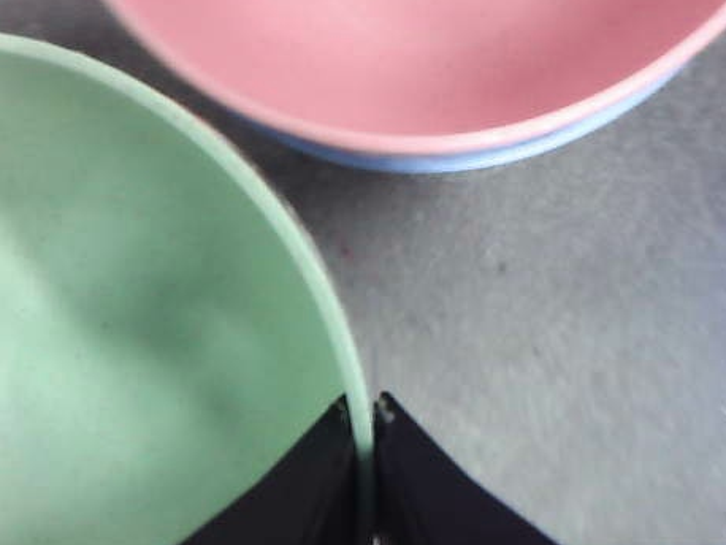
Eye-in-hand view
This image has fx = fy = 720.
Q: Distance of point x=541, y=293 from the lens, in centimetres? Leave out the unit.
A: 23
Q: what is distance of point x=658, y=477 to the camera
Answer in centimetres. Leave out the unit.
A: 22
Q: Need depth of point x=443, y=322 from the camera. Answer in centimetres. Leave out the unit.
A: 23
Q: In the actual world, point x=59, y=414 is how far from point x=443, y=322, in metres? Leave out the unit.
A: 0.12
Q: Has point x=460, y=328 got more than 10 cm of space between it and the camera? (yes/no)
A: yes
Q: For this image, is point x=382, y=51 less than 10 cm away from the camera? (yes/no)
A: no
